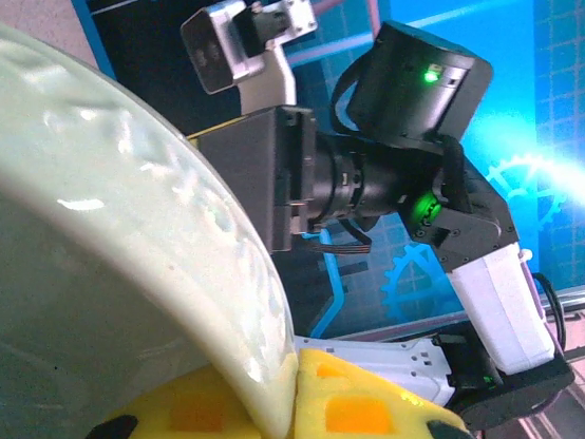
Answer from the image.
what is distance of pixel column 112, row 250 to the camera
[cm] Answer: approximately 4.4 centimetres
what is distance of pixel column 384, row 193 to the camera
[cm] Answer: approximately 27.5 centimetres
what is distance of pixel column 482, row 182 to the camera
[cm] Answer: approximately 28.3 centimetres
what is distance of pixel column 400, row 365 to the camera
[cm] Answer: approximately 42.5 centimetres
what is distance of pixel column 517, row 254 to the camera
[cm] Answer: approximately 32.1 centimetres
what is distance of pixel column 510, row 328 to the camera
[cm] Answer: approximately 37.2 centimetres
